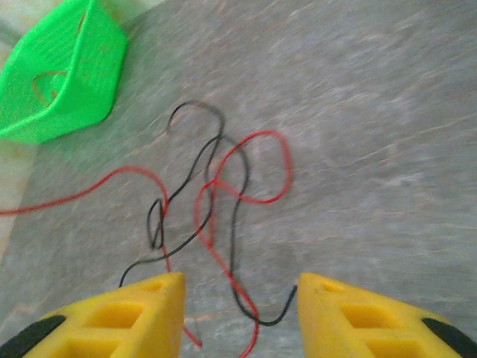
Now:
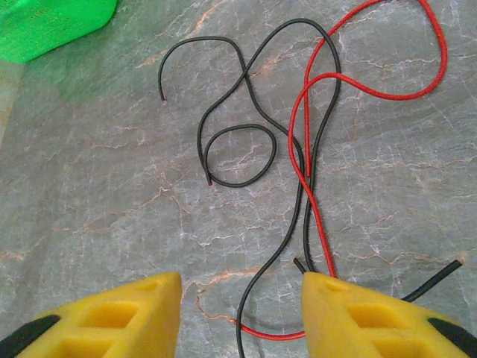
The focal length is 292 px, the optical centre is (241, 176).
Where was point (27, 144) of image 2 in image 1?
[39, 212]
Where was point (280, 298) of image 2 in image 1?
[216, 336]
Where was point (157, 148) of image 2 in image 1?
[138, 221]
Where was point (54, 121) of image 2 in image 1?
[62, 194]
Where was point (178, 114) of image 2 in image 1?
[153, 196]
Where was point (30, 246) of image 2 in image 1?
[40, 300]
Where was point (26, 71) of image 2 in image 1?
[41, 149]
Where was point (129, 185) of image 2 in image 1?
[118, 250]
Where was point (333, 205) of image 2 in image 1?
[249, 268]
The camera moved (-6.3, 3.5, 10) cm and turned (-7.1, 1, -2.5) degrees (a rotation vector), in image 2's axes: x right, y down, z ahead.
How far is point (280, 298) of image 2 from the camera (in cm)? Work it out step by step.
Same point in image 1: (216, 336)
Lens distortion: small
With the camera's turn undone = (216, 336) rotated by (7.1, -1, 2.5) degrees = (207, 291)
Shift in x = 207 - 280 = -73 px
Pixels from centre = 207 - 241 = -34 px
Depth = (focal length × move right - pixels from centre × move ahead) / shift = (292 × (-6.3) - (-34) × 10) / (-73) = (-1839.6 - (-340)) / (-73) = -1499.6 / (-73) = 20.5 cm
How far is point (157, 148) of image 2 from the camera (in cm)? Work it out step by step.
Same point in image 1: (138, 221)
Lens distortion: small
With the camera's turn undone = (138, 221) rotated by (7.1, -1, 2.5) degrees = (132, 180)
Shift in y = 180 - 148 = 32 px
Pixels from centre = 180 - 176 = 4 px
Depth = (focal length × move down - pixels from centre × move ahead) / shift = (292 × 3.5 - 4 × 10) / 32 = (1022 - 40) / 32 = 982 / 32 = 30.7 cm
